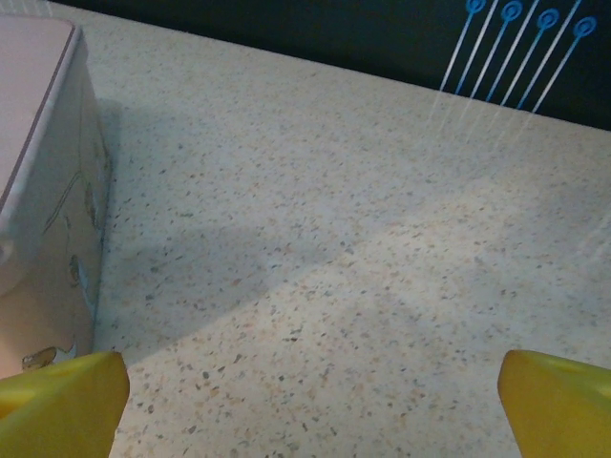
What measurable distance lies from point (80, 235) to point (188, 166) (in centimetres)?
11.2

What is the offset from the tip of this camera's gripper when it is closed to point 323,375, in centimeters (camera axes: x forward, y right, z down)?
(7.6, 0.6, 3.0)

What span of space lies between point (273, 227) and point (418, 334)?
10.3cm

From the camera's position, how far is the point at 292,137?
0.306 metres

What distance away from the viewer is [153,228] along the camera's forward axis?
21.6cm

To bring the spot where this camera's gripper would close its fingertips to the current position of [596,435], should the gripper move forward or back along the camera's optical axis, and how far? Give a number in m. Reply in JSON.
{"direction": "back", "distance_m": 0.029}

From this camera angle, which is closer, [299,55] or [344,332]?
[344,332]

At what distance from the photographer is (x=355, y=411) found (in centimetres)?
16.0

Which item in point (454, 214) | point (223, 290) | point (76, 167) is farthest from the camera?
point (454, 214)

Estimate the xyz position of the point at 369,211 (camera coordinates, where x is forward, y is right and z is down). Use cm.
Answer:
(25.5, 4.3, -1.5)

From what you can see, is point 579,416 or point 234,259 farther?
point 234,259

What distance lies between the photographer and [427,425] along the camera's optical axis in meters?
0.160

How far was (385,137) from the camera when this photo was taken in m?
0.327

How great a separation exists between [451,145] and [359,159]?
9.8 cm

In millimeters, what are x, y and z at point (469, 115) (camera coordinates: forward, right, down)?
(385, 168, -121)

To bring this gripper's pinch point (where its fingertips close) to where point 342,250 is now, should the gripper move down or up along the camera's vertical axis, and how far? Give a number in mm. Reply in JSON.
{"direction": "up", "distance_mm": 24}

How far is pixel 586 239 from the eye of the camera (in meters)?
0.267

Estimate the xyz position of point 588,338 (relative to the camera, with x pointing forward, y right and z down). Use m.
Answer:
(0.205, 0.156, 0.058)

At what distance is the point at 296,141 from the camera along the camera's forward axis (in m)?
0.303

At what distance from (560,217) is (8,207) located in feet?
1.081

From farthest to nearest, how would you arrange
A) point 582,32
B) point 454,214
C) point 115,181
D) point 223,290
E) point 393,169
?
point 582,32 → point 393,169 → point 454,214 → point 115,181 → point 223,290

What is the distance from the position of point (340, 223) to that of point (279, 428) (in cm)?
12.9

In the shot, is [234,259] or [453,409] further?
[234,259]

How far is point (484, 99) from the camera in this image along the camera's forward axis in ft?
1.431

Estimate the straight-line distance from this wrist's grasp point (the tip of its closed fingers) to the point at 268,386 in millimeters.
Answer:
79

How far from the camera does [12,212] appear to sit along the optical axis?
10.3 cm

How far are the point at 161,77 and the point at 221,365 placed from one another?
291mm
